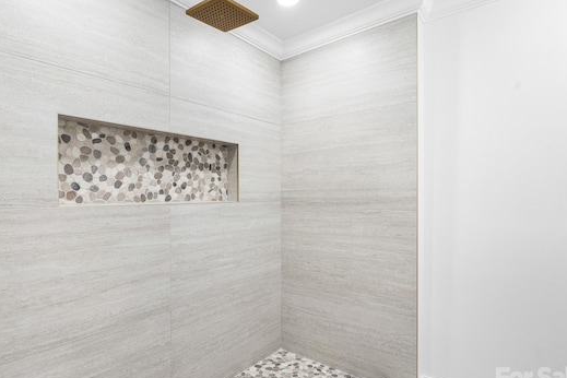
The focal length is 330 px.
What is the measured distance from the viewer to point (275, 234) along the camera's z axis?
2.42m

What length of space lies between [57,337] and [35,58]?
108cm

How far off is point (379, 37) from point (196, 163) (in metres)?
1.34

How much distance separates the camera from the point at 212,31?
1.95 meters

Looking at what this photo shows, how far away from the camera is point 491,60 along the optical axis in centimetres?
188

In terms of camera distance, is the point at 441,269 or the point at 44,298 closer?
the point at 44,298

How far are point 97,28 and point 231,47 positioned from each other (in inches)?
33.9

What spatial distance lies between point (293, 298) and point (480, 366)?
1.15m

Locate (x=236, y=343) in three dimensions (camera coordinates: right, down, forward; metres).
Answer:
(-0.30, 0.98, 2.06)

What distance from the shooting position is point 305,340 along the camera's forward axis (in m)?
2.35

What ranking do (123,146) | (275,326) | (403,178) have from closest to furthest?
(123,146) → (403,178) → (275,326)

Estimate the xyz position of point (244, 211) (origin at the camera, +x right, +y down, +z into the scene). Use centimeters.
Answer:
(-26, 15, 215)

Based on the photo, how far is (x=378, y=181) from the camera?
2057 millimetres

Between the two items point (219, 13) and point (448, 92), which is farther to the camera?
point (448, 92)

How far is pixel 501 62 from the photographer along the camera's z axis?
1857 mm

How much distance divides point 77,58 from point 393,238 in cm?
183

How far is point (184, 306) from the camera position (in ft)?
5.68

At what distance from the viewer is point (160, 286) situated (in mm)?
1615

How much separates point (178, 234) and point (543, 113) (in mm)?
1935

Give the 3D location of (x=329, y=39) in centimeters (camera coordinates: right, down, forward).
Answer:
(29, -98, 225)

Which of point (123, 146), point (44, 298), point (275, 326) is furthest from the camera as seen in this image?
point (275, 326)

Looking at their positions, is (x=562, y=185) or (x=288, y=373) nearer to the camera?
(x=562, y=185)

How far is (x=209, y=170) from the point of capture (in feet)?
6.73
